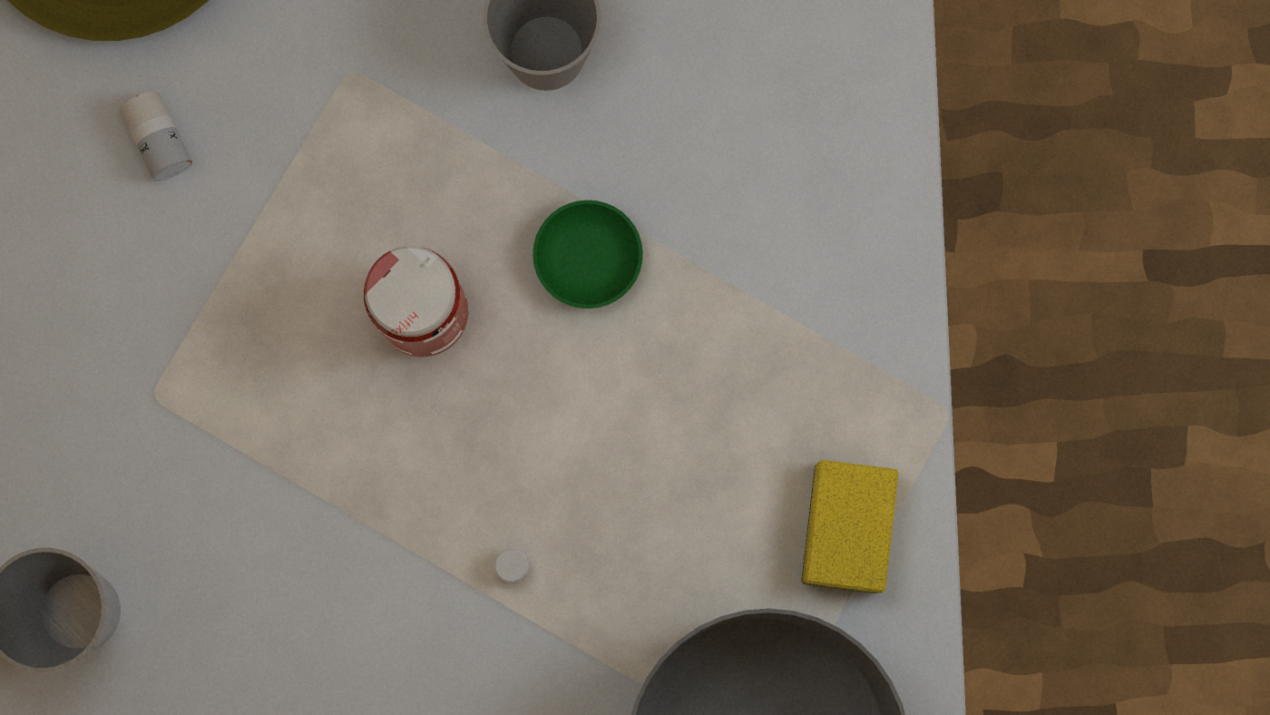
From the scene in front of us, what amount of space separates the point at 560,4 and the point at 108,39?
34.9cm

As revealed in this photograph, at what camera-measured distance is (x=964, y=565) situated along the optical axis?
2.33m

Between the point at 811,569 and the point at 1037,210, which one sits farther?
the point at 1037,210

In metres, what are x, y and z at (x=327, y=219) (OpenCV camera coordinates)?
(-0.237, -0.107, 1.724)

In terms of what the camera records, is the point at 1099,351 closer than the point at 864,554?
No

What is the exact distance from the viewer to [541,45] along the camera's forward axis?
1.74 meters

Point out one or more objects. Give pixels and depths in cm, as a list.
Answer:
- cup (542, 38): 173.9 cm

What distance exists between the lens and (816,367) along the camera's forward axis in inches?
67.37

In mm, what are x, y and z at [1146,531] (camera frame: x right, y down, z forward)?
(536, 182, 2336)

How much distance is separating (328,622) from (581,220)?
362mm

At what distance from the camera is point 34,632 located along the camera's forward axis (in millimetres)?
1655

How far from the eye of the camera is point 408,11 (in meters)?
1.75

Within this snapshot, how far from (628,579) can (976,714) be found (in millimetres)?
746

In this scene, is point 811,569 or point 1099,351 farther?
point 1099,351

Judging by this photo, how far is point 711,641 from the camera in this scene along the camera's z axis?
5.514 feet

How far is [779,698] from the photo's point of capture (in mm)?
1676

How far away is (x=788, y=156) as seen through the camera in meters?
1.73

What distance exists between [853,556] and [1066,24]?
0.95 meters
